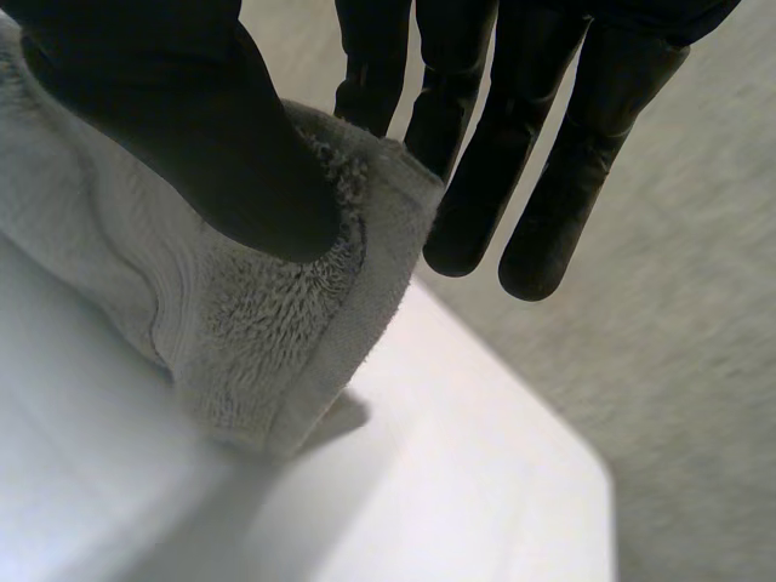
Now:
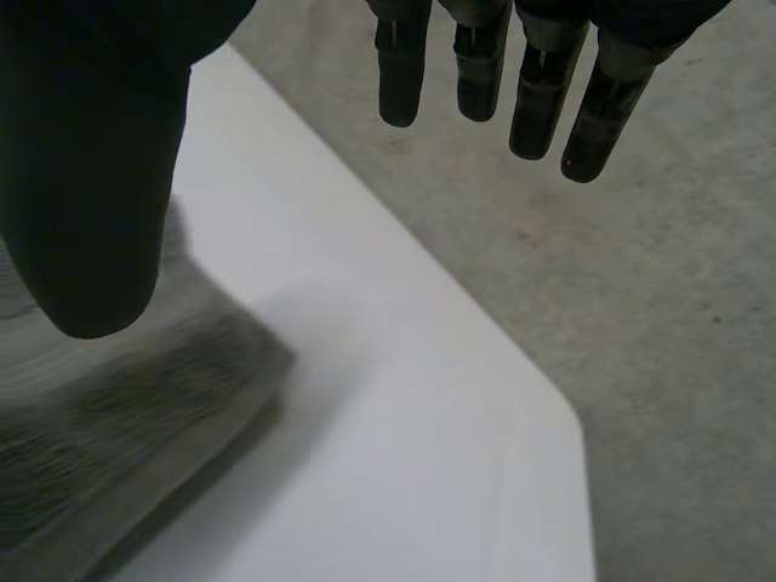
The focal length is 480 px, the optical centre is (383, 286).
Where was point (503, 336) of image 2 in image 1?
[529, 393]
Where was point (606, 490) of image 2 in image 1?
[646, 545]
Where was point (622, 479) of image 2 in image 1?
[660, 533]
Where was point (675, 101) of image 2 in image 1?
[665, 178]
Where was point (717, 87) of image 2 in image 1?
[701, 166]
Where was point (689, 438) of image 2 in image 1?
[722, 491]
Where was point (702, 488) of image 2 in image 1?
[744, 544]
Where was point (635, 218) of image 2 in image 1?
[642, 282]
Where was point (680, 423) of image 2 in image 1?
[711, 476]
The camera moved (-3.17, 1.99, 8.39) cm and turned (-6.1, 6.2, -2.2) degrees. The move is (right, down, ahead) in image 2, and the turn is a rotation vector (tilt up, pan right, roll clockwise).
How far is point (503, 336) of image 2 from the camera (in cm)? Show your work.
In image 1: (529, 393)
Lens distortion: small
With the camera's turn undone = (529, 393) rotated by (6.1, -6.2, 2.2) degrees = (469, 343)
Parallax in x = 469 − 503 = -34 px
Pixels from centre = 469 − 383 = 86 px
Depth = (focal length × move right − pixels from centre × move ahead) ÷ parallax = (480 × (-3.17) − 86 × 8.39) ÷ (-34) = (-1521.6 − 721.54) ÷ (-34) = -2243.14 ÷ (-34) = 66.0 cm
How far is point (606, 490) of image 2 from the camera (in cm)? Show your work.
In image 1: (646, 545)
Lens distortion: small
With the camera's turn undone = (646, 545) rotated by (6.1, -6.2, 2.2) degrees = (563, 480)
Parallax in x = 563 − 606 = -43 px
Pixels from centre = 563 − 383 = 180 px
Depth = (focal length × move right − pixels from centre × move ahead) ÷ parallax = (480 × (-3.17) − 180 × 8.39) ÷ (-43) = (-1521.6 − 1510.2) ÷ (-43) = -3031.8 ÷ (-43) = 70.5 cm
